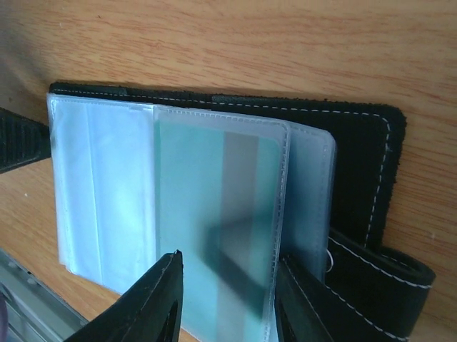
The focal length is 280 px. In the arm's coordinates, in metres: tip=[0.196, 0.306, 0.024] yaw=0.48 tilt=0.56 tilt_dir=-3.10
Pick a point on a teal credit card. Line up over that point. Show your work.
Teal credit card: at (207, 214)
Where the gripper would land: (234, 262)
Offset right in the image ≈ -0.011 m
Offset up in the image ≈ 0.016 m
Image right, in the arm's axes = (cos(yaw), sin(yaw)) = (cos(0.48), sin(0.48)) = (0.887, 0.462)
Image up, in the arm's axes = (-sin(yaw), cos(yaw)) = (-0.462, 0.887)
Move = offset right · image right + offset up · image up = -0.011 · (0.887, 0.462) + 0.016 · (-0.462, 0.887) = (-0.017, 0.009) m
New position = tip + move = (0.196, 0.306) + (-0.017, 0.009) = (0.179, 0.315) m
Length of the move = √((-0.017)² + 0.009²) = 0.019 m
Lined up to begin with (within 0.02 m)? 0.019 < 0.02, so yes
